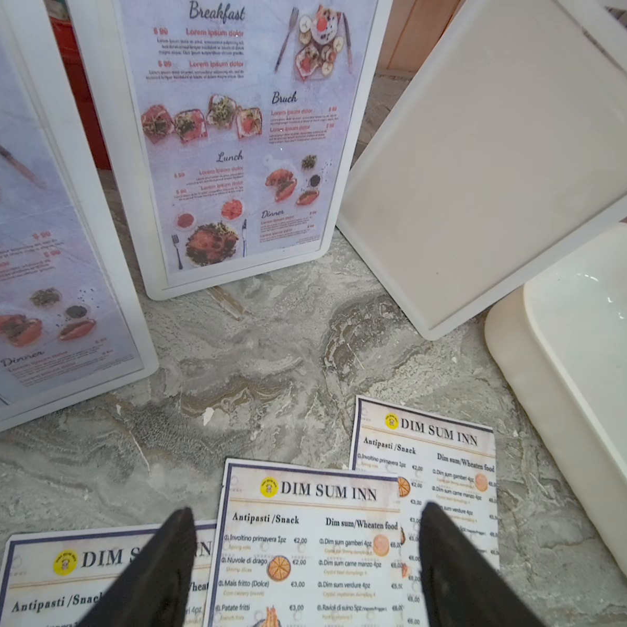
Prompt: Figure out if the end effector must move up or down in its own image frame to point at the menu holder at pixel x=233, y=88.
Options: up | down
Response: up

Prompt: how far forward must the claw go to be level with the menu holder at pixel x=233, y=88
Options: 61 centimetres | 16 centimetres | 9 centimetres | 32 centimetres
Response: 16 centimetres

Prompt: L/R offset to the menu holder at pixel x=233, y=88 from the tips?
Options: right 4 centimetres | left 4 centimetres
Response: left 4 centimetres

